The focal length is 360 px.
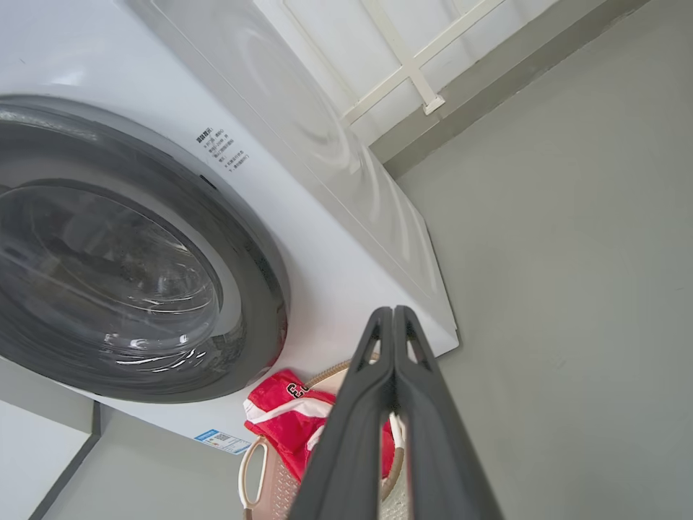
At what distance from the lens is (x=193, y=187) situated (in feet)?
1.27

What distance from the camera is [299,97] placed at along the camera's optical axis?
0.61m

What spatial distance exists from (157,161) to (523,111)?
103.8 centimetres

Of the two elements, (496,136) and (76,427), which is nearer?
(496,136)

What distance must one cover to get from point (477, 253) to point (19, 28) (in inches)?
30.07

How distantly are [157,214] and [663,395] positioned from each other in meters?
0.65

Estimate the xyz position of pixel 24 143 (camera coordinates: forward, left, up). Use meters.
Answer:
(0.374, 0.319, 0.115)

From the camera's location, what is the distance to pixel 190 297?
0.56m

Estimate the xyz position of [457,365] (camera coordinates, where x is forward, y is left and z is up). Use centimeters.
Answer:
(62.4, -20.2, -19.4)

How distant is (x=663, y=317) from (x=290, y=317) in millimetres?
546

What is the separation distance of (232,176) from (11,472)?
2173 millimetres

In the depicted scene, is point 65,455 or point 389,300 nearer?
point 389,300

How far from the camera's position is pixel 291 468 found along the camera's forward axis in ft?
1.91

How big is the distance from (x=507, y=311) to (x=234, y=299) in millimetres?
470

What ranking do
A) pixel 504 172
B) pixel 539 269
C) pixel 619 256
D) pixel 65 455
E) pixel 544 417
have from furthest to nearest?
pixel 65 455
pixel 504 172
pixel 539 269
pixel 619 256
pixel 544 417

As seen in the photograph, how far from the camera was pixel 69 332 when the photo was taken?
0.60 metres

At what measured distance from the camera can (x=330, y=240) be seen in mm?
478

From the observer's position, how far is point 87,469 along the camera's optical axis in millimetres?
1635

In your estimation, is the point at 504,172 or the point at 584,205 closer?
the point at 584,205

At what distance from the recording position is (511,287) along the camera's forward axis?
65.6 cm

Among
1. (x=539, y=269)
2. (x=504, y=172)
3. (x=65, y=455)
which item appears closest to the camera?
(x=539, y=269)

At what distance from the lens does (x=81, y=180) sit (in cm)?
41.5

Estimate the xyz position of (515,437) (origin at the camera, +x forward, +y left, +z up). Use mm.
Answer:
(477, -245, -260)
